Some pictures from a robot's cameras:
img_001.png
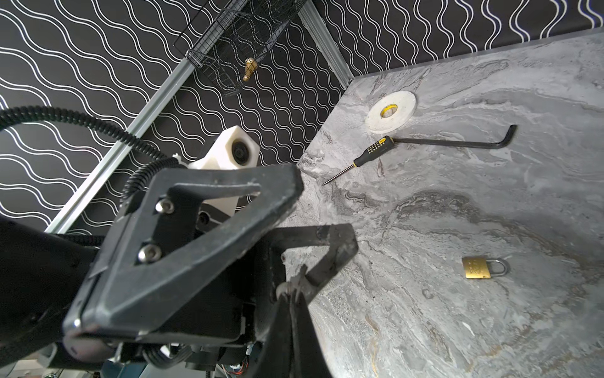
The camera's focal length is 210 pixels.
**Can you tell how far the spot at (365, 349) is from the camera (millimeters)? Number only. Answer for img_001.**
307

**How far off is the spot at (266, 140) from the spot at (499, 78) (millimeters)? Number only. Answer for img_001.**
557

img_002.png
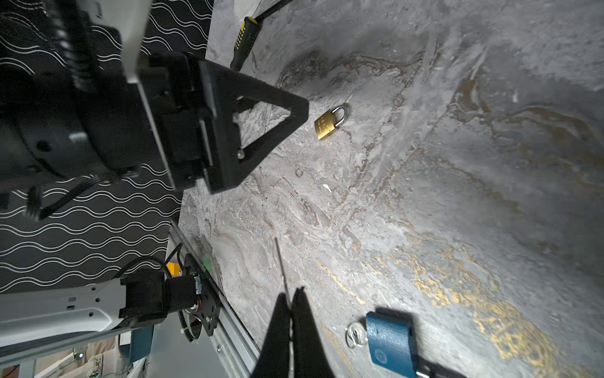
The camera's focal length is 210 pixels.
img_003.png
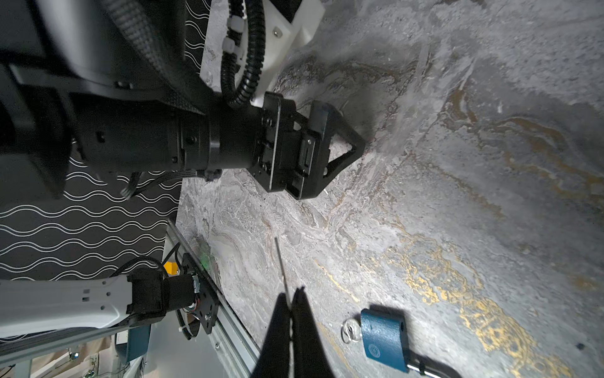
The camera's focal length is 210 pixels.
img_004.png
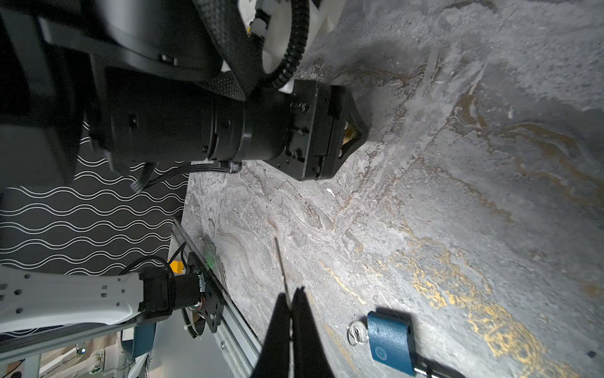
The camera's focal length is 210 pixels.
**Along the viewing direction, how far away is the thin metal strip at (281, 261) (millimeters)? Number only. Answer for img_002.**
290

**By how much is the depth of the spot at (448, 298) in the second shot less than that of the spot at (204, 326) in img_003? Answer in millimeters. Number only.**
268

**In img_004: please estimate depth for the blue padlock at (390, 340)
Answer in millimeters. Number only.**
178

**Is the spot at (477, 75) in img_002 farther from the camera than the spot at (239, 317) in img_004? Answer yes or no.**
No

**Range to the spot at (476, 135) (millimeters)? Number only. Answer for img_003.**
156

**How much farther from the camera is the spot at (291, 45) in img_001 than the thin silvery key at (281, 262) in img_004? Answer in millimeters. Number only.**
364

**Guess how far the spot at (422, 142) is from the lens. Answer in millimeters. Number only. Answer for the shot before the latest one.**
181

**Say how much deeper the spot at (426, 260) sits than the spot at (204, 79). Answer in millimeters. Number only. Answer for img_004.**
83

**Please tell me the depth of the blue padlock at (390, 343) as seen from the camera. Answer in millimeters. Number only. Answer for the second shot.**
167

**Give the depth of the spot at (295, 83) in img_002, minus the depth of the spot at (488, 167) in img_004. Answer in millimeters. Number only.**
147

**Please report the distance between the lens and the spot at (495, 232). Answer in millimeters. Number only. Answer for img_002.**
139

